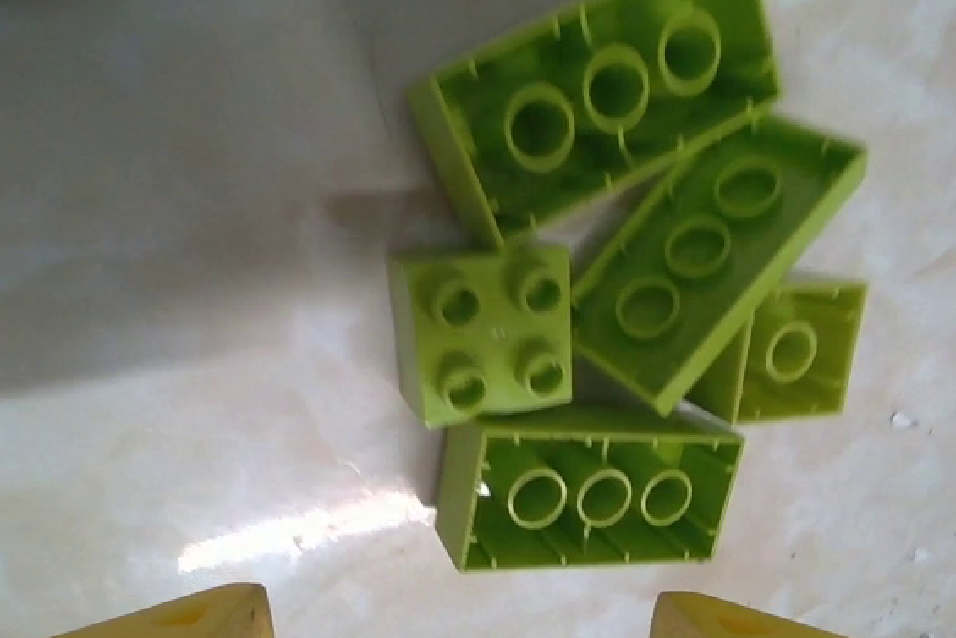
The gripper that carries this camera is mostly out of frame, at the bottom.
(1) Quick one: gripper-relative move to the long lime-green plastic brick seen at [582, 102], all three components?
A) 21mm to the right; 64mm down; 56mm forward B) 21mm to the right; 64mm up; 56mm forward C) 21mm to the left; 64mm up; 56mm forward D) 21mm to the left; 64mm down; 56mm forward
Solution: B
